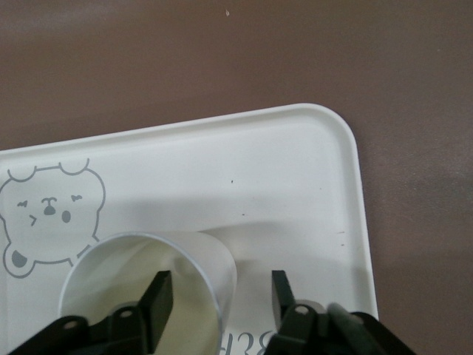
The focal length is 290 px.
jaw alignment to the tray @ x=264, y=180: 3.0 cm to the right and 5.4 cm up
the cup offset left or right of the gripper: 5.8 cm to the left
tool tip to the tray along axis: 4.0 cm
